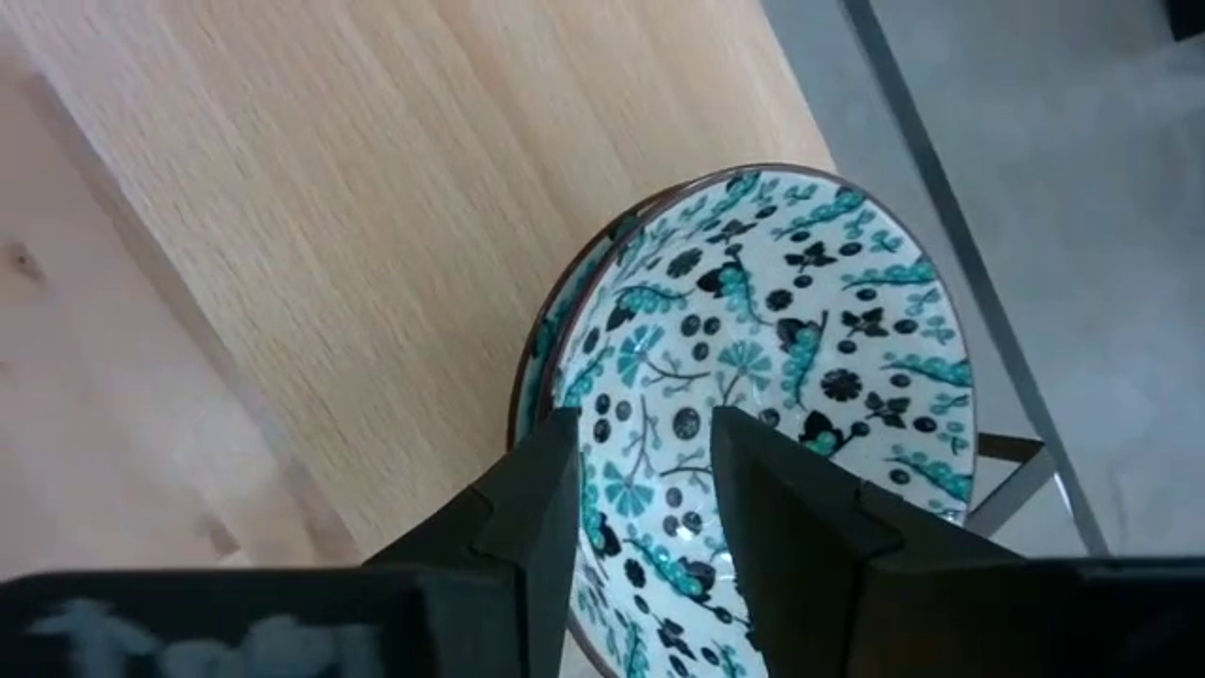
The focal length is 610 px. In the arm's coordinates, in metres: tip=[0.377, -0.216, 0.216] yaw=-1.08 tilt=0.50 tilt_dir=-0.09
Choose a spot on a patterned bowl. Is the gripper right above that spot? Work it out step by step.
Patterned bowl: pixel (767, 309)
Going straight down, the gripper lands at: (561, 409)
Gap right in the picture ≈ 0.057 m
Gap up in the picture ≈ 0.031 m
Picture right, in the arm's axes = (cos(yaw), sin(yaw)) = (cos(-1.08), sin(-1.08)) = (0.471, -0.882)
Picture up, in the arm's axes = (-sin(yaw), cos(yaw)) = (0.882, 0.471)
Move = gap right × picture right + gap up × picture up = 0.057 × (0.471, -0.882) + 0.031 × (0.882, 0.471) = (0.054, -0.036) m
Target = tip + move = (0.377, -0.216) + (0.054, -0.036) = (0.431, -0.252) m
Distance to move = √(0.054² + (-0.036)²) = 0.065 m
Lined up (within 0.02 m)? 0.065 ≥ 0.02, so no
